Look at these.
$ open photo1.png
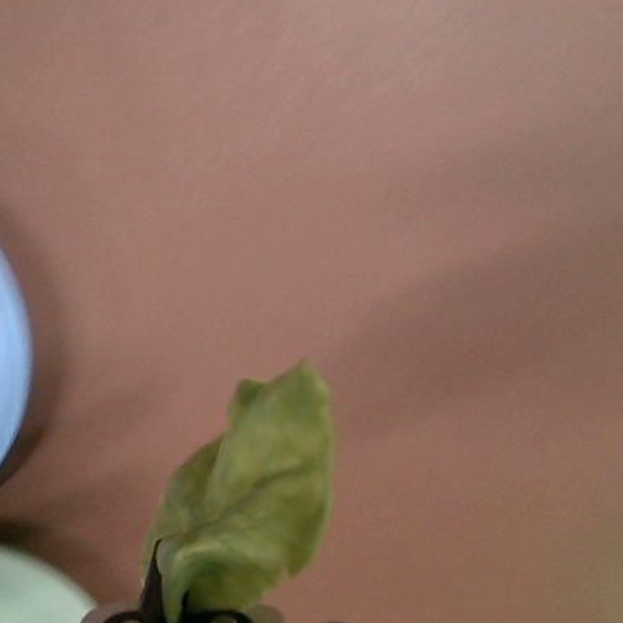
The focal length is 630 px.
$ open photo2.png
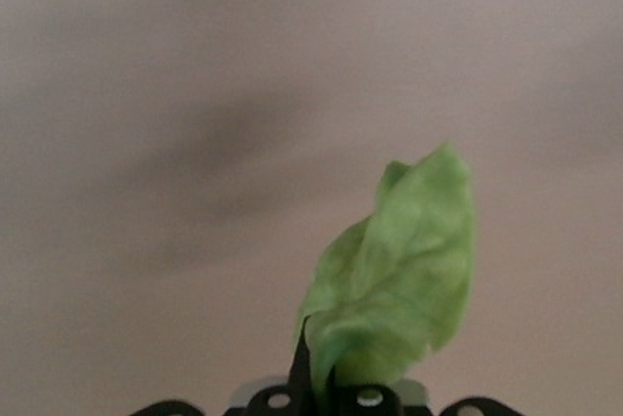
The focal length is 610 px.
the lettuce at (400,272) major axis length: 6 centimetres
